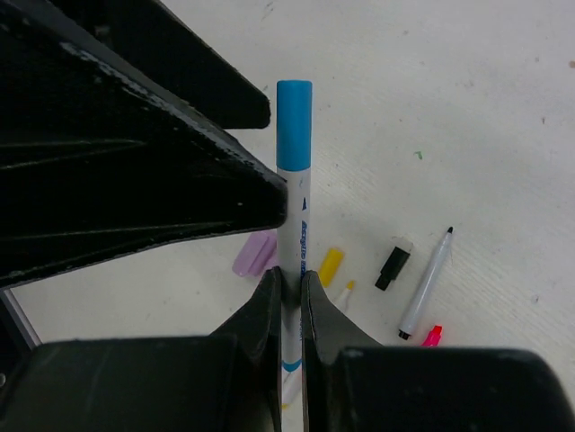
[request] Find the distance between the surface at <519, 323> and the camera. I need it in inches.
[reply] ~9 in
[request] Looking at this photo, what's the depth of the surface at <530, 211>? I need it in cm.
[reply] ~25 cm
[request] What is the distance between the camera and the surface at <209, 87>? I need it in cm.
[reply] ~14 cm
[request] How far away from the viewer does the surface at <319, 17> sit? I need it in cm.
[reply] ~34 cm
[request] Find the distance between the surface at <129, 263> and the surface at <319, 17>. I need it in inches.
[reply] ~12 in
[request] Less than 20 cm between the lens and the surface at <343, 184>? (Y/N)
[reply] N
